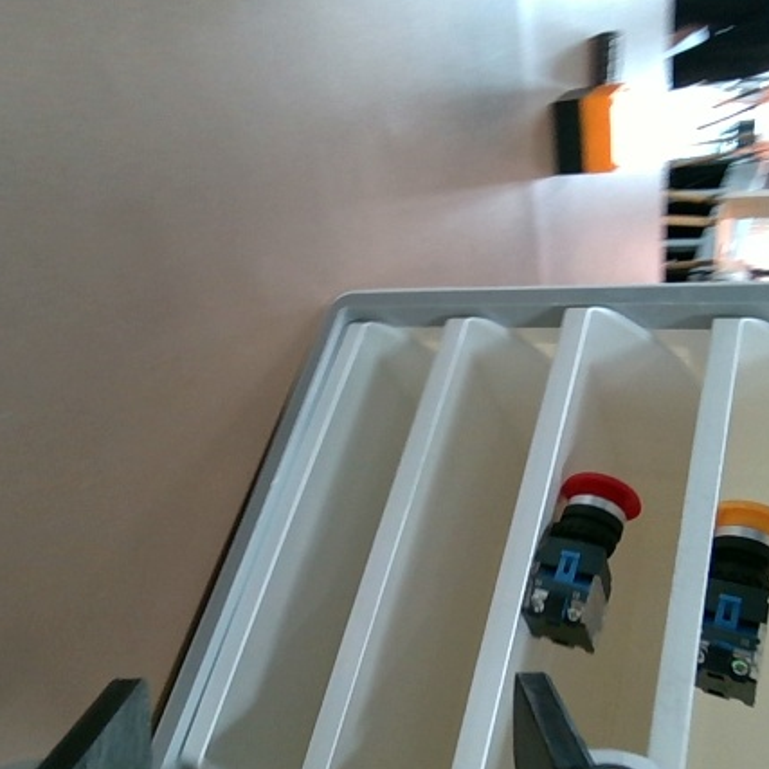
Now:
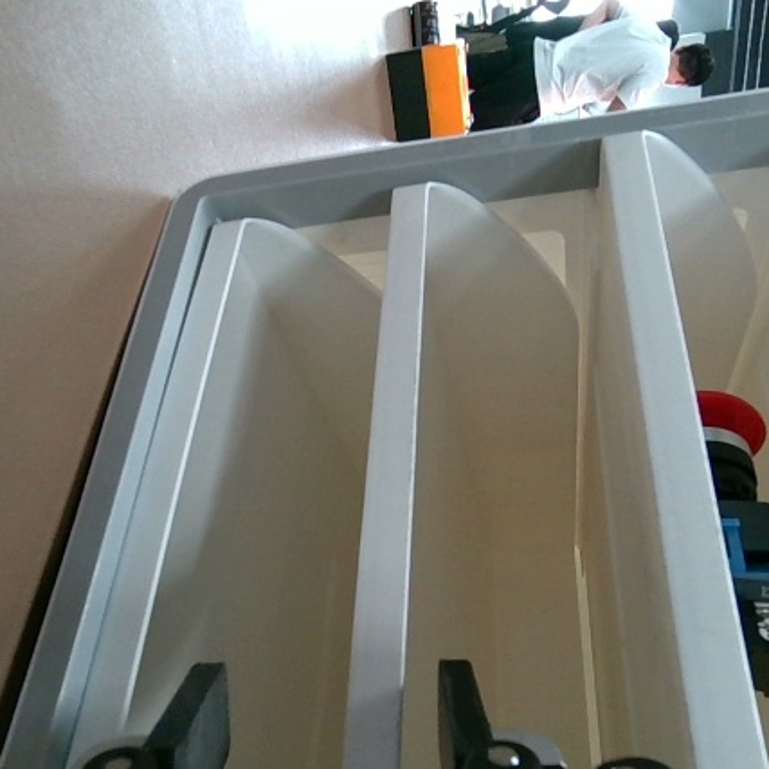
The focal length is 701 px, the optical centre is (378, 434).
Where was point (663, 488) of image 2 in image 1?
[511, 533]
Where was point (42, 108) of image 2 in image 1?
[252, 294]
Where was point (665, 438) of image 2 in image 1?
[523, 507]
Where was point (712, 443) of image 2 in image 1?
[583, 507]
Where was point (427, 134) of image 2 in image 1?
[582, 169]
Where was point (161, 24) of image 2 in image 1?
[326, 207]
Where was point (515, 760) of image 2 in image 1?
on the gripper
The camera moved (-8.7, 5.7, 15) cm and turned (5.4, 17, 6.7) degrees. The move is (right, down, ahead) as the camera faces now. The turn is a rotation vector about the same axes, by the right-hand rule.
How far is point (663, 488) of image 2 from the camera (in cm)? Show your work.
Match in image 1: (511, 533)
Lens distortion: small
With the camera's turn undone = (511, 533) rotated by (-5.4, -17, -6.7) degrees = (317, 596)
Parallax in x = 317 − 663 = -346 px
Pixels from centre = 317 − 378 = -61 px
Depth = (focal length × move right − pixels from centre × move ahead) / parallax = (701 × (-8.7) − (-61) × 15) / (-346) = (-6098.7 − (-915)) / (-346) = -5183.7 / (-346) = 15.0 cm
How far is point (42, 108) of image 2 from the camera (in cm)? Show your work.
Match in image 1: (252, 294)
Lens distortion: small
With the camera's turn undone = (252, 294) rotated by (-5.4, -17, -6.7) degrees = (8, 381)
Parallax in y = 381 − 108 = 273 px
Pixels from centre = 381 − 434 = -53 px
Depth = (focal length × move down − pixels from centre × move ahead) / parallax = (701 × 5.7 − (-53) × 15) / 273 = (3995.7 − (-795)) / 273 = 4790.7 / 273 = 17.5 cm
